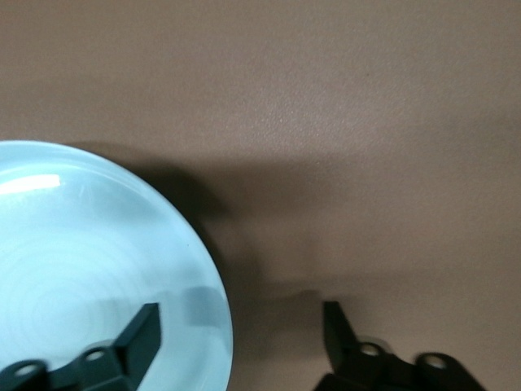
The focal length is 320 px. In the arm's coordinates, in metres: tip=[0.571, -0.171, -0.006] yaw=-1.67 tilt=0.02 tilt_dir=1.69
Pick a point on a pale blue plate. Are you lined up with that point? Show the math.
Pale blue plate: at (94, 244)
Spot straight below the gripper: (242, 306)
Error right in the picture ≈ -0.076 m
Error up in the picture ≈ 0.036 m
Picture right, in the arm's axes = (cos(yaw), sin(yaw)) = (cos(-1.67), sin(-1.67)) = (-0.099, -0.995)
Picture up, in the arm's axes = (-sin(yaw), cos(yaw)) = (0.995, -0.099)
Move = error right · picture right + error up · picture up = -0.076 · (-0.099, -0.995) + 0.036 · (0.995, -0.099) = (0.043, 0.072) m
New position = tip + move = (0.571, -0.171) + (0.043, 0.072) = (0.614, -0.099) m
Length of the move = √(0.043² + 0.072²) = 0.084 m
Lined up (within 0.02 m)? 0.084 ≥ 0.02, so no
